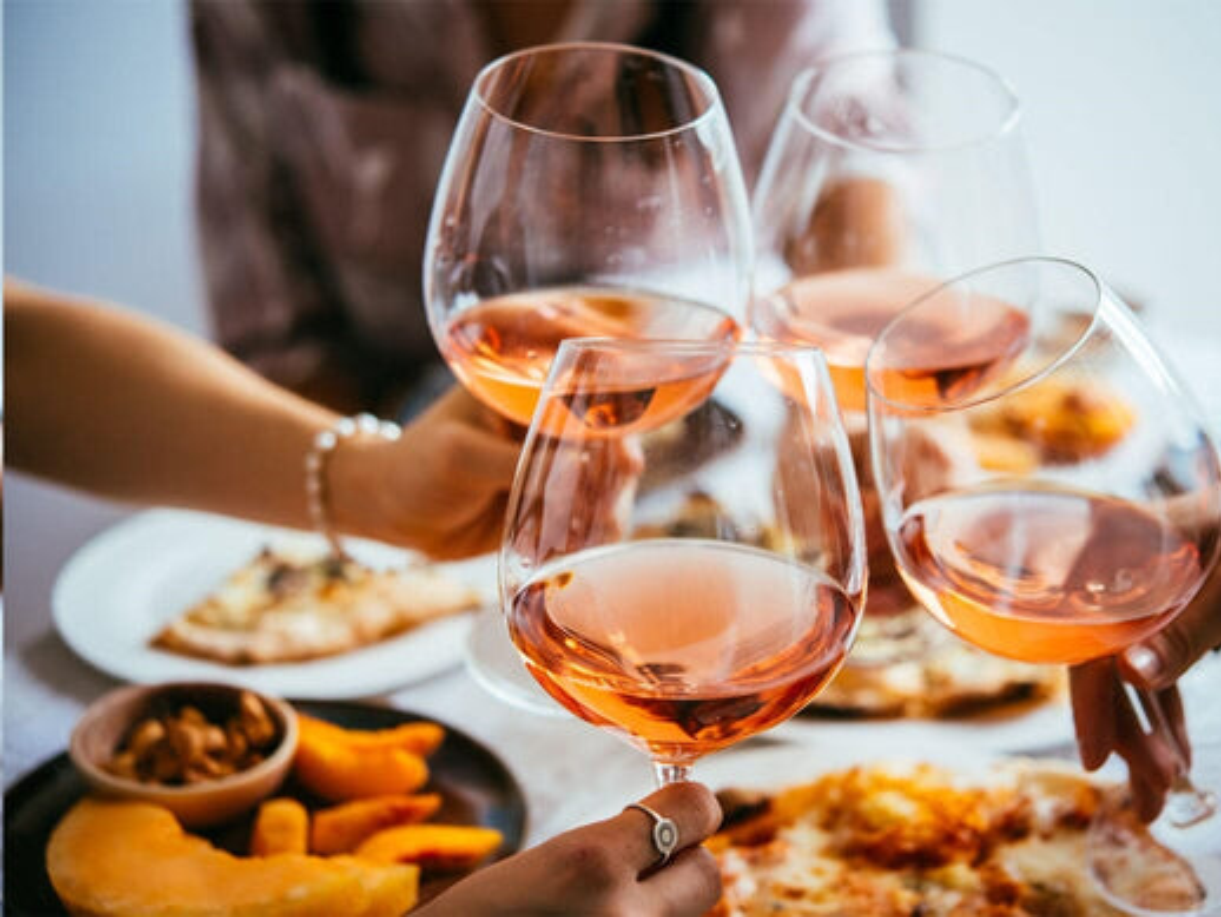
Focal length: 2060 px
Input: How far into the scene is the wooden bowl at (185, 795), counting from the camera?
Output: 0.777 m.
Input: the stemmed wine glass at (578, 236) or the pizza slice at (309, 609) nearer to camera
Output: The stemmed wine glass.
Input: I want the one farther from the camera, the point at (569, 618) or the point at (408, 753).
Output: The point at (408, 753).
